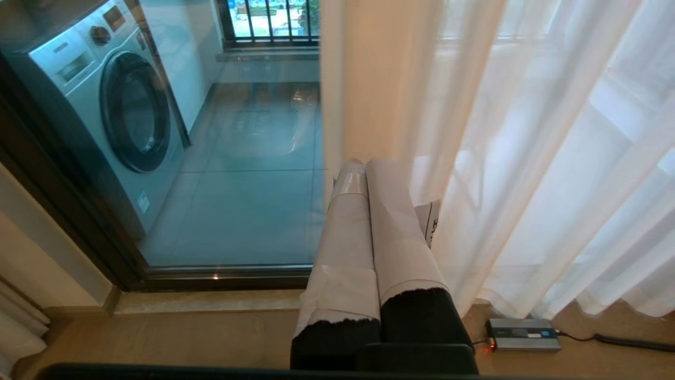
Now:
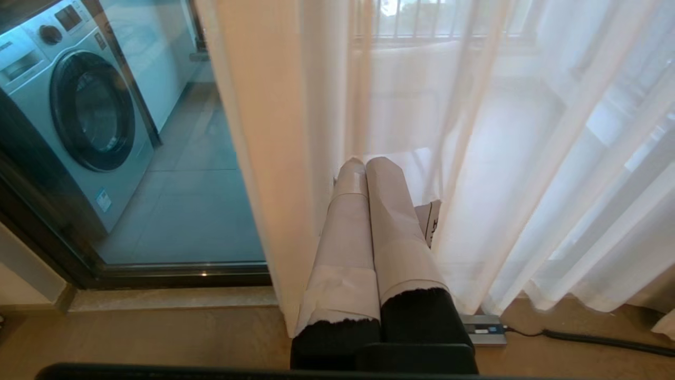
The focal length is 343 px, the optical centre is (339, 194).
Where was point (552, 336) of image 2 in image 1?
[604, 341]
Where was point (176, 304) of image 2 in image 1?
[222, 307]
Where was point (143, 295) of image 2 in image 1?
[188, 298]
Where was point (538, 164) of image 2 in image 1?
[625, 168]
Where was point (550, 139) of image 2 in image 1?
[644, 143]
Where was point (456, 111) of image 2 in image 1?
[554, 115]
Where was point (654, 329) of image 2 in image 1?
out of view
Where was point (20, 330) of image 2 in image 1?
[66, 332]
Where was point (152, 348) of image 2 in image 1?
[201, 351]
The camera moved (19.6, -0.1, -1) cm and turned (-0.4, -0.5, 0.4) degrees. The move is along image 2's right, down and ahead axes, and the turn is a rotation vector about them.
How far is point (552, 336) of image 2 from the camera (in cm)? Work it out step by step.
In image 1: (604, 341)
Lens distortion: small
Without the rotation = (604, 341) rotated by (0.4, 0.5, -0.4) degrees = (609, 337)
Disparity in x = 609 - 552 = 57 px
Pixels from centre = 609 - 339 = 270 px
Depth = (focal length · move right - pixels from centre · move ahead) / disparity = (343 · 19.6 - 270 · (-1)) / 57 = (6722.8 - (-270)) / 57 = 6992.8 / 57 = 122.7 cm
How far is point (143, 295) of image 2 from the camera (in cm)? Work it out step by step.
In image 1: (188, 298)
Lens distortion: small
Without the rotation = (188, 298) rotated by (0.4, 0.5, -0.4) degrees = (193, 296)
Disparity in x = 193 - 143 = 50 px
Pixels from centre = 193 - 339 = -146 px
Depth = (focal length · move right - pixels from centre · move ahead) / disparity = (343 · 19.6 - (-146) · (-1)) / 50 = (6722.8 - 146) / 50 = 6576.8 / 50 = 131.5 cm
